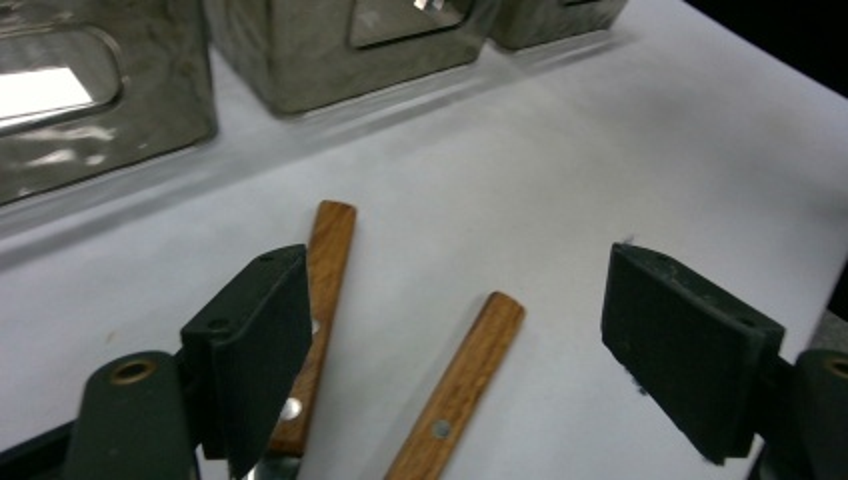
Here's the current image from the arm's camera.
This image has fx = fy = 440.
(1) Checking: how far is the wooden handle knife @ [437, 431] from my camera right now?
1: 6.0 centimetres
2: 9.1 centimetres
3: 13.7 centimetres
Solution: 3: 13.7 centimetres
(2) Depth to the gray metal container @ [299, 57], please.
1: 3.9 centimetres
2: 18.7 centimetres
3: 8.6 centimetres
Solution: 2: 18.7 centimetres
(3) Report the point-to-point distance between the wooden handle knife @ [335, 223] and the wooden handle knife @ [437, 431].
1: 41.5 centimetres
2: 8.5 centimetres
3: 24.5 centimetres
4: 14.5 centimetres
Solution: 2: 8.5 centimetres
